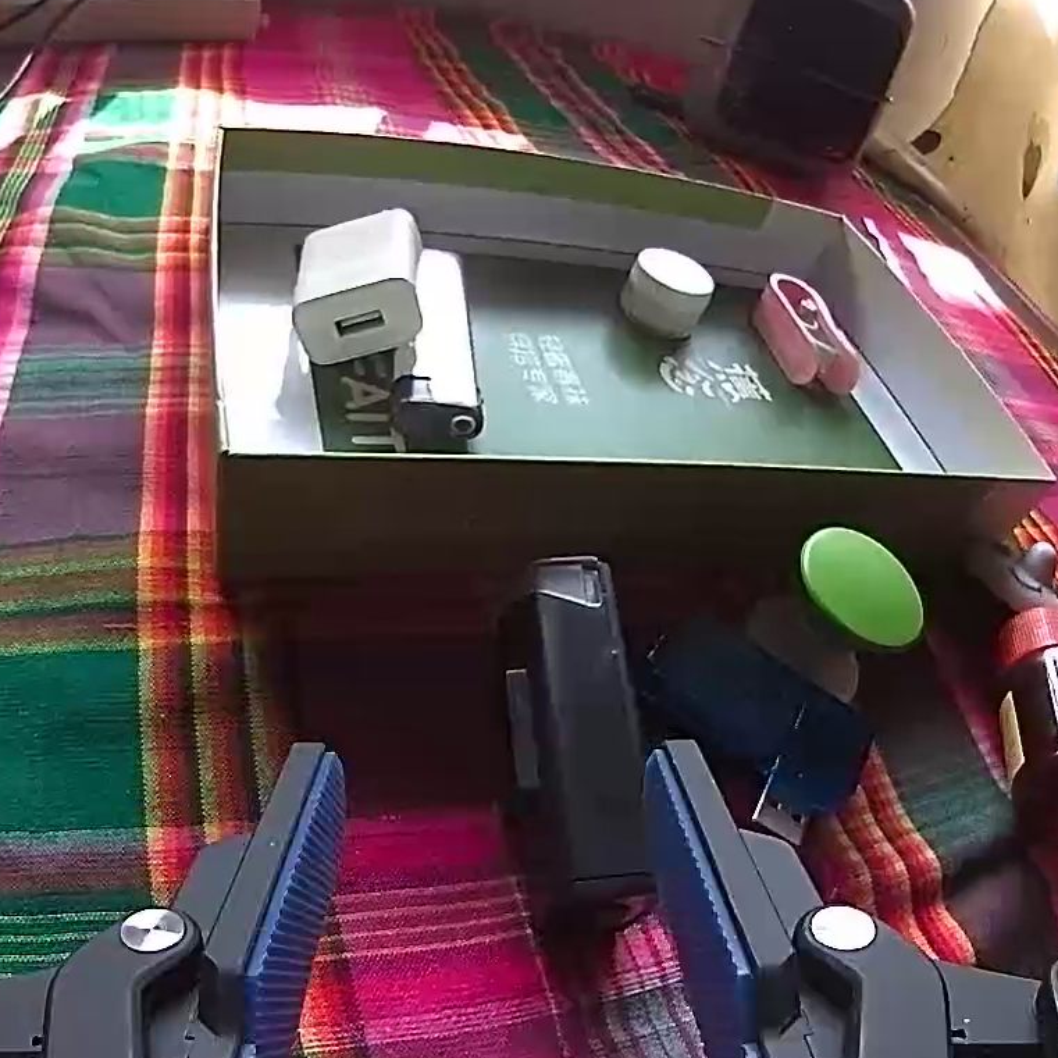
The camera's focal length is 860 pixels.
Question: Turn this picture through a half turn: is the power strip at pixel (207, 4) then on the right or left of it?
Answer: Right.

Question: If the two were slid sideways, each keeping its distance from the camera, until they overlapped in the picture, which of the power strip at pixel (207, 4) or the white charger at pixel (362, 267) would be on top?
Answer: The white charger.

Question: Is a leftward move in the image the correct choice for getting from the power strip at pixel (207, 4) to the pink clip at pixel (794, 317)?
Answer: No.

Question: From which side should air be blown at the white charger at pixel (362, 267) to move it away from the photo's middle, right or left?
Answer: Right.

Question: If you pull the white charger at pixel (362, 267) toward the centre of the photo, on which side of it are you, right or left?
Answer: Right.

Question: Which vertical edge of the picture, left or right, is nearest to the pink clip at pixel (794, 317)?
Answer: Right.

